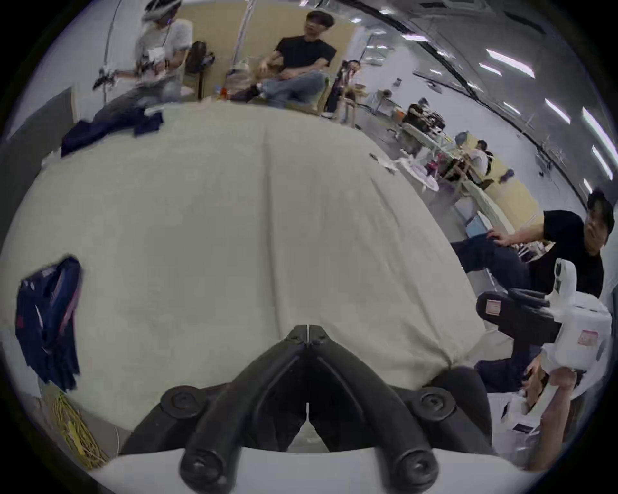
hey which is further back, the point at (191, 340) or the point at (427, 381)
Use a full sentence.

Seen from the camera, of the point at (191, 340) and the point at (427, 381) the further one is the point at (427, 381).

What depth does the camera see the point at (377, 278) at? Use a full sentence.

The point at (377, 278) is at a depth of 32.0 cm.

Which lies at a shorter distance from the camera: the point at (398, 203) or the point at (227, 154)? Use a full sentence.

From the camera's viewpoint, the closer of the point at (398, 203) and the point at (227, 154) is the point at (227, 154).

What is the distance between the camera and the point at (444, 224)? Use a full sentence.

In camera coordinates, the point at (444, 224) has a depth of 173.6 cm.

